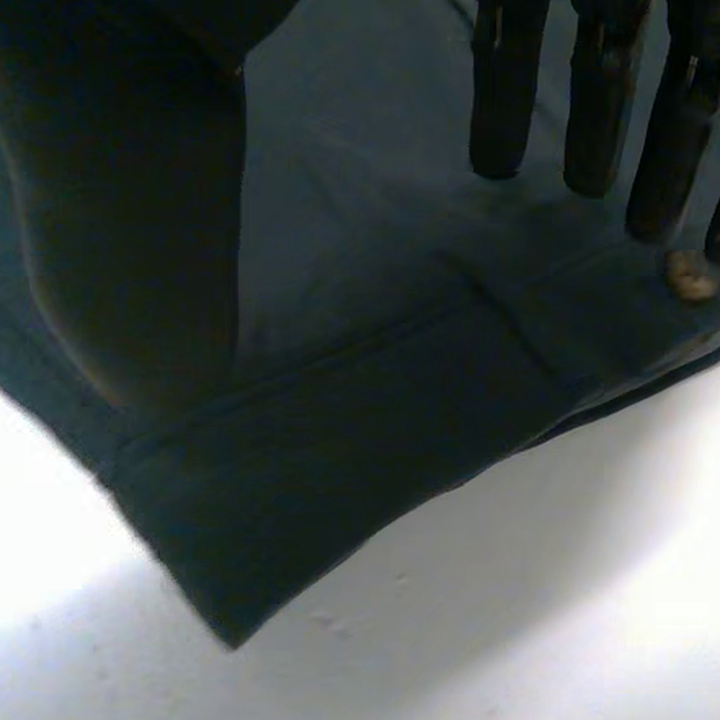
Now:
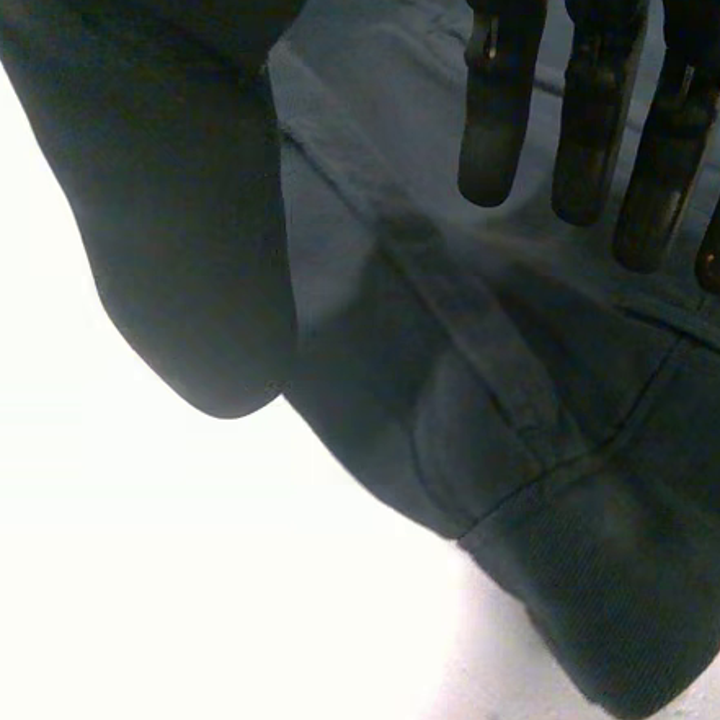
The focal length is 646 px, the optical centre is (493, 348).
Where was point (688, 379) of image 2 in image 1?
[483, 357]
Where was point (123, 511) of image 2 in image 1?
out of view
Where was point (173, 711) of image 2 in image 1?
out of view
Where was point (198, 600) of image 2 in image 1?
out of view
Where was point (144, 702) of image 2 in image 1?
out of view
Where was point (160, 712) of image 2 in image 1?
out of view
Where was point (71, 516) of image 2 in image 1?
out of view
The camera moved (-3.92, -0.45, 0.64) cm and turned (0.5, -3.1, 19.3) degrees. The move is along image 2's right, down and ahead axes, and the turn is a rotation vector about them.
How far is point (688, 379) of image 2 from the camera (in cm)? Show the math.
In image 1: (483, 357)
Lens distortion: small
Without the rotation = (483, 357) rotated by (-0.5, 3.1, -19.3) degrees = (522, 360)
Shift in x = 522 - 688 = -166 px
Pixels from centre = 522 - 493 = 29 px
Depth = (focal length * move right - pixels from centre * move ahead) / shift = (646 * (-3.92) - 29 * 0.64) / (-166) = (-2532.32 - 18.56) / (-166) = -2550.88 / (-166) = 15.4 cm
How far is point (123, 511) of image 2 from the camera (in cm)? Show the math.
In image 1: out of view, so can't triangulate
Estimated depth ≈ 14.2 cm
